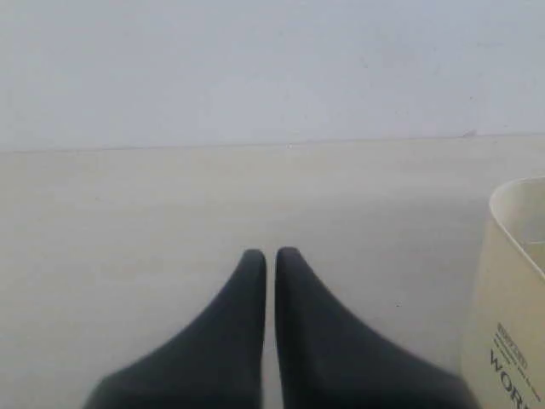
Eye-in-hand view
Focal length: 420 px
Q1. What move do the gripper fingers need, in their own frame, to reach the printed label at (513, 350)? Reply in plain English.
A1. Relative to the jaws and in their own frame, the printed label at (513, 350) is 13.2 centimetres right, 9.6 centimetres down and 8.6 centimetres forward.

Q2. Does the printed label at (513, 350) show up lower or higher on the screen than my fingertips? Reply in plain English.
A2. The printed label at (513, 350) is lower in the 2D image.

